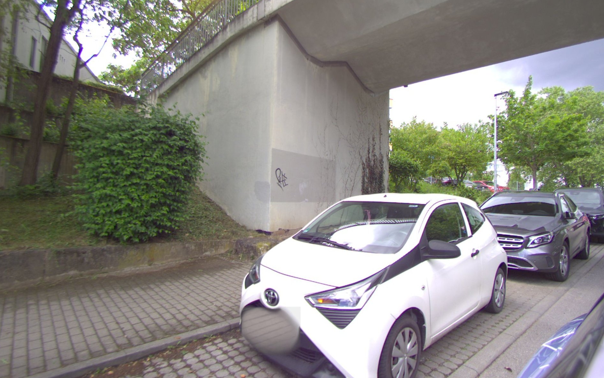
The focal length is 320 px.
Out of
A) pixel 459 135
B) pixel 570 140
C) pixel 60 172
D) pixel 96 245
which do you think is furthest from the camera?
pixel 570 140

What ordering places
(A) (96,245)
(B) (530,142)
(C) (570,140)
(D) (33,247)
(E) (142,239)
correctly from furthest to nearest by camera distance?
1. (B) (530,142)
2. (C) (570,140)
3. (E) (142,239)
4. (A) (96,245)
5. (D) (33,247)

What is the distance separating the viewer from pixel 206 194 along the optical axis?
884cm

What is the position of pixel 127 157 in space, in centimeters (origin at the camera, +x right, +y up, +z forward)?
(-293, 50, 531)

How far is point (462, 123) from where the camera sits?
1864 cm

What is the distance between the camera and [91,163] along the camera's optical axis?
5159mm

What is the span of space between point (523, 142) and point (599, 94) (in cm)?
3751

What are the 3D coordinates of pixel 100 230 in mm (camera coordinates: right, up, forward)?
(-3407, -679, 5344)

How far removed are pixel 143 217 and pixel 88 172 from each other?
115 cm

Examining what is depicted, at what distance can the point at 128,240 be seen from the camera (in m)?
5.60

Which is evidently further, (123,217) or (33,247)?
(123,217)

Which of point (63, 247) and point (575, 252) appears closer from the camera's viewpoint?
point (63, 247)

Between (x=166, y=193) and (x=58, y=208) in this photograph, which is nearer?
(x=166, y=193)

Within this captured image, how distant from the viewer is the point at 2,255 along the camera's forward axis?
14.2 ft

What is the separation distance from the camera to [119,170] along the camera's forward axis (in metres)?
5.27

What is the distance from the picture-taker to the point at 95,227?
5255mm

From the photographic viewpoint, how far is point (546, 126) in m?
24.8

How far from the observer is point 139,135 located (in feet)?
17.4

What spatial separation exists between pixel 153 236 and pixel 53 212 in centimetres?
197

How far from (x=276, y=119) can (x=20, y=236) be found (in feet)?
16.5

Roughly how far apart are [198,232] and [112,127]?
2.55m

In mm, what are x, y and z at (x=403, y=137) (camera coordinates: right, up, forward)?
(4598, 2222, 14492)

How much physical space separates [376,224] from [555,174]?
6736 cm
